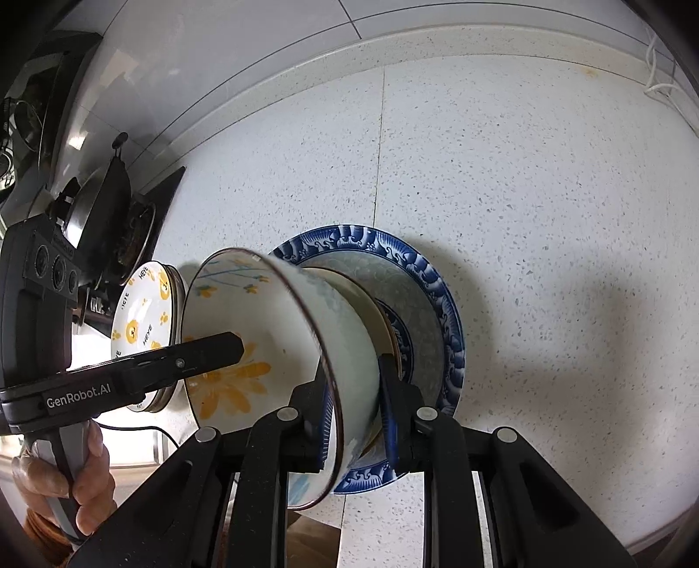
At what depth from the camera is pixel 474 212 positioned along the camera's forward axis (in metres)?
0.18

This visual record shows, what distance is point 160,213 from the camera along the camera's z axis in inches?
16.86

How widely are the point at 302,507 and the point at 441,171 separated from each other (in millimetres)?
246

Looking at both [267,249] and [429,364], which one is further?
[267,249]

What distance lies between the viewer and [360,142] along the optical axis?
253 mm

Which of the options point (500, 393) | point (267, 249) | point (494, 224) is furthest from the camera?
point (267, 249)

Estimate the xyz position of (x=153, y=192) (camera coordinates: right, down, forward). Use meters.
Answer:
(-0.496, -0.250, 0.504)

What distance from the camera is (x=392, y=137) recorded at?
23.8 centimetres

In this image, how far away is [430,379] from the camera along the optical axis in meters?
0.16

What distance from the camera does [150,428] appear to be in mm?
277

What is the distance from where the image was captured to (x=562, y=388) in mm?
128

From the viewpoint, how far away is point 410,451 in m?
0.06

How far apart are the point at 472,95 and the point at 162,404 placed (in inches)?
19.08

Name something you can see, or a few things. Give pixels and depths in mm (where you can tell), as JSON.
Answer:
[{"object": "blue plate", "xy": [427, 280], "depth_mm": 148}, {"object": "dark pan", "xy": [101, 205]}, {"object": "bowl", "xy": [271, 345], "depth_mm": 141}]

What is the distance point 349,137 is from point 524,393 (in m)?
0.29

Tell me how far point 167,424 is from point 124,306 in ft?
0.61

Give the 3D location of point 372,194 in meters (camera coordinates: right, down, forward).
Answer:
(0.020, -0.086, 0.227)

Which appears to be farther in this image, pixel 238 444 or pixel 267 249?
pixel 267 249
